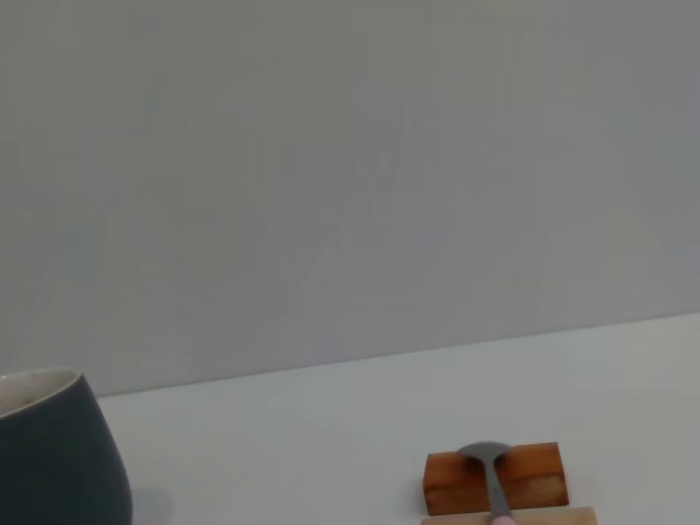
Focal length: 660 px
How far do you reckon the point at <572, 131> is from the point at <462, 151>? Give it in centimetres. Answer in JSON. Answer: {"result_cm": 8.1}
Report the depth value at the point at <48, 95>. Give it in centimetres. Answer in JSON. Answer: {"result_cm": 51.8}
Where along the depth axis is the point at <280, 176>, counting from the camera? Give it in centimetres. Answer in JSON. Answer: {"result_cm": 51.7}
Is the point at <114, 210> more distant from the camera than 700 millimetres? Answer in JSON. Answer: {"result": false}
